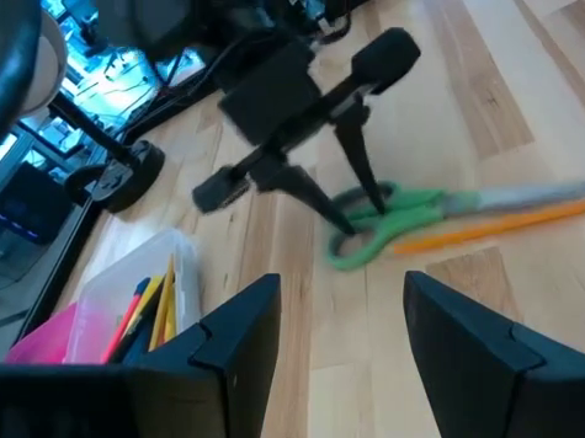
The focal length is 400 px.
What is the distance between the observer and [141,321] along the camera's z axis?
37.0cm

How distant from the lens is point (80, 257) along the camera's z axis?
58.5cm

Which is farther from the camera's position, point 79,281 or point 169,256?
point 79,281

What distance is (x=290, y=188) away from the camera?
29.4 cm

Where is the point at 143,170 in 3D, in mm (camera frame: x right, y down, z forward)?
(-219, -71, 595)

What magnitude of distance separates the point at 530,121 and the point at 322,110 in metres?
0.15

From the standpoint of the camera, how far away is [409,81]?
1.293 ft

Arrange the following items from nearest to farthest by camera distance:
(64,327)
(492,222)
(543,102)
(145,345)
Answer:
(492,222) < (543,102) < (145,345) < (64,327)

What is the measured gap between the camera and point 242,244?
1.278 ft

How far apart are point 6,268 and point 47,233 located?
0.45m

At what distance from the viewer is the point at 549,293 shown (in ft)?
0.68

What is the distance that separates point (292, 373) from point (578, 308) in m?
0.17

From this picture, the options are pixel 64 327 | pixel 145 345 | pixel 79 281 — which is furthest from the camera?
pixel 79 281

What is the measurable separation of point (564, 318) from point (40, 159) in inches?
162.55

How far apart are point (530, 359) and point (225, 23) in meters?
0.26

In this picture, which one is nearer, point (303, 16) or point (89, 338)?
point (89, 338)

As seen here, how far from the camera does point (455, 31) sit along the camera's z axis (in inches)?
15.77

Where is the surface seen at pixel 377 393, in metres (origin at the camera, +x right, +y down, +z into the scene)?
(0.050, 0.102, 0.230)

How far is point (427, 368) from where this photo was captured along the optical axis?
0.289ft

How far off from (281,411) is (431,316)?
8.12 inches

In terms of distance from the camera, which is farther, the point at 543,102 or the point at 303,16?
the point at 303,16

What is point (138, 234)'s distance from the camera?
52.7 centimetres

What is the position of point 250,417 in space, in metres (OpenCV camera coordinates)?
(-0.008, 0.037, 0.075)
